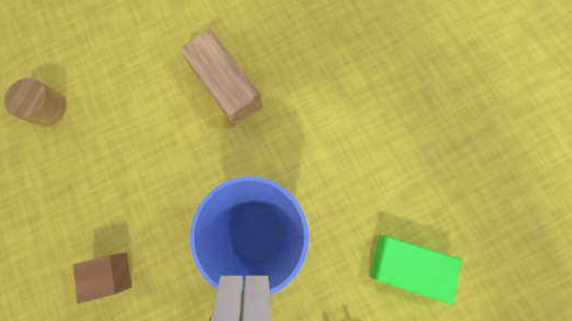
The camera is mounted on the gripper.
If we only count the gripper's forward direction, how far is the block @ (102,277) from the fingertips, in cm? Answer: The block @ (102,277) is 10.5 centimeters ahead.
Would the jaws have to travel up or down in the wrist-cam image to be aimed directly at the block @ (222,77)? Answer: Up, in its own frame.
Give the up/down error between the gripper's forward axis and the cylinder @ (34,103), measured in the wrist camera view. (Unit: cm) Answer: Roughly 1.2 centimeters up.
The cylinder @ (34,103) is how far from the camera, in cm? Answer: 32.6 centimeters or so.
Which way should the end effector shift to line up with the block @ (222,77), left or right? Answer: Left, no doubt.
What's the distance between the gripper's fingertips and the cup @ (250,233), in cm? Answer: The gap is 17.4 centimeters.
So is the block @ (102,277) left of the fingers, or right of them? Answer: Should be left.
